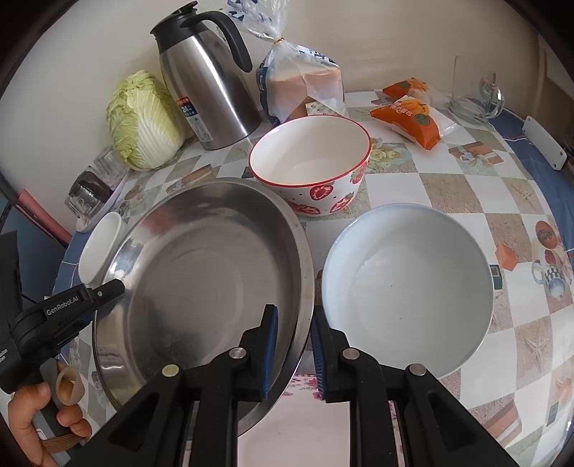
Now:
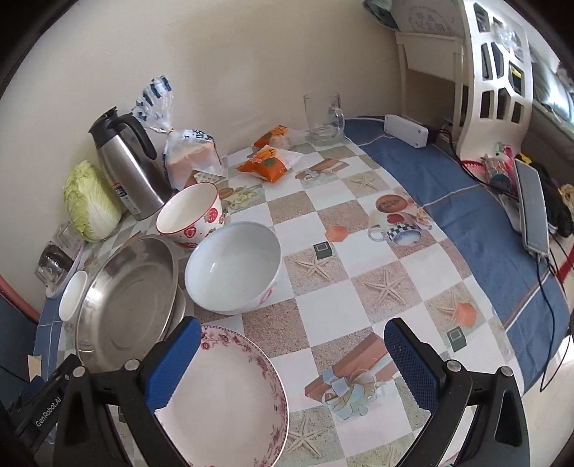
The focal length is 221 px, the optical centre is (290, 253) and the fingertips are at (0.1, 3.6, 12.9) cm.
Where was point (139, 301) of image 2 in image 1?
[204, 286]
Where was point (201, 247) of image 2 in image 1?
[354, 230]
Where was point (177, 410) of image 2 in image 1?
out of view
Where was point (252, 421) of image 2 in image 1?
out of view
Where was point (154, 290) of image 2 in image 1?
[236, 274]
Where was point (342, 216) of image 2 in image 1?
[510, 234]
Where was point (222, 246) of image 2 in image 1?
[380, 235]
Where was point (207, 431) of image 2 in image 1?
out of view
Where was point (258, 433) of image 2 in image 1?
out of view
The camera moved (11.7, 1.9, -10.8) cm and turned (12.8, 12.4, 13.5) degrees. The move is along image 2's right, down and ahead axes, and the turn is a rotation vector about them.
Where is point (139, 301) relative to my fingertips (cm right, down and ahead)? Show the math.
Same point in image 1: (204, 286)
Lens distortion: too large to triangulate
Estimated depth ≈ 25.4 cm
Right of the camera ≈ -21.6 cm
Down from the camera ≈ 6.9 cm
Offset = (right, down, depth) − fingertips = (-21.6, 6.9, 25.4) − (0.1, 3.6, 12.9) = (-21.7, 3.3, 12.5) cm
If I closed now, would that point be between the fingertips? no
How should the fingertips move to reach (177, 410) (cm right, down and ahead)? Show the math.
Same point in image 1: out of view, so can't triangulate
Estimated depth ≈ 17.6 cm
Right of the camera ≈ -12.8 cm
Down from the camera ≈ 17.7 cm
Offset = (right, down, depth) − fingertips = (-12.8, 17.7, 17.6) − (0.1, 3.6, 12.9) = (-12.9, 14.1, 4.7) cm
If I closed now, would that point be between the fingertips? no
